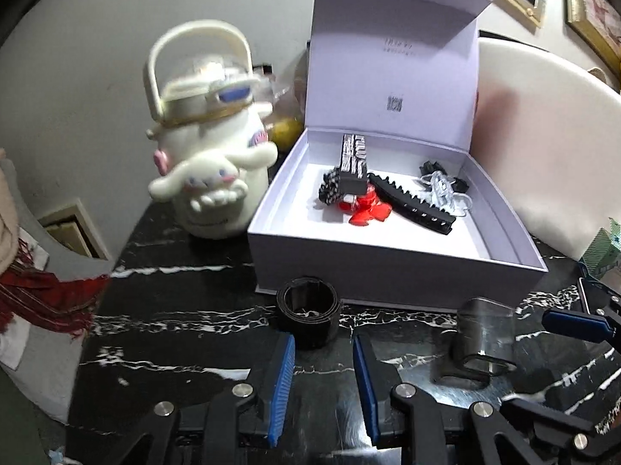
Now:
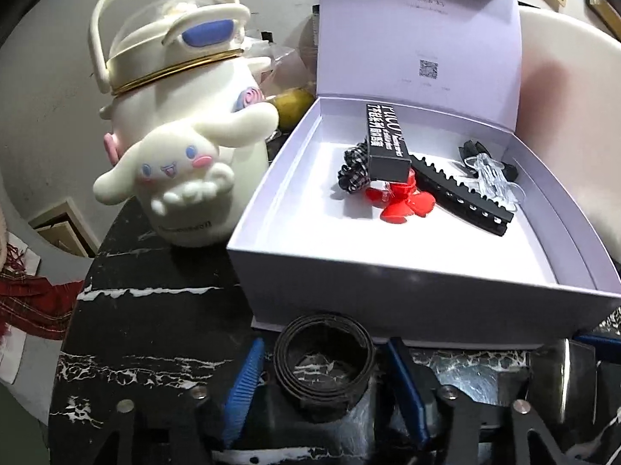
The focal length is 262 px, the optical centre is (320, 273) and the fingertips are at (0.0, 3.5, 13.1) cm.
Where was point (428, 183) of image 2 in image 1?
[388, 197]
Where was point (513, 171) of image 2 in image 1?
[463, 184]
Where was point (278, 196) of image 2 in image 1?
[276, 203]
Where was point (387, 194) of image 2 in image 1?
[354, 205]
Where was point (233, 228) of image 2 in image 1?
[247, 223]
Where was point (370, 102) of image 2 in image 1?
[346, 133]
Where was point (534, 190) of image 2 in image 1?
[480, 199]
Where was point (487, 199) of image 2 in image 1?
[435, 207]
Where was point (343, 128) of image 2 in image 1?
[324, 154]
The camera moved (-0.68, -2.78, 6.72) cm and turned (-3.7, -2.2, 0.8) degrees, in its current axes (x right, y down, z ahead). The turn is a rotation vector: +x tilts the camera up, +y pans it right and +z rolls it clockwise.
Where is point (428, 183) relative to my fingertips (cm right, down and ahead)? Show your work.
Match in image 1: (388, 197)
Lens distortion: too large to triangulate
Estimated depth: about 19.7 cm
Right of the camera: about 9.0 cm
Down from the camera: about -7.5 cm
From the fingertips = (right, down, depth) - fingertips = (9.0, -7.5, 19.7) - (0.0, 3.5, 13.1) = (9.0, -11.0, 6.6) cm
Is that point where the fingertips would close? no
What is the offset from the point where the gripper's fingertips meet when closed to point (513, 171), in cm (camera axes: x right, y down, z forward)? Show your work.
Match in image 1: (463, 184)
Lens distortion: too large to triangulate
Estimated depth: about 19.8 cm
Right of the camera: about 19.5 cm
Down from the camera: about -10.3 cm
From the fingertips = (right, down, depth) - fingertips = (19.5, -10.3, 19.8) - (0.0, 3.5, 13.1) = (19.5, -13.8, 6.7) cm
Is that point where the fingertips would close? no
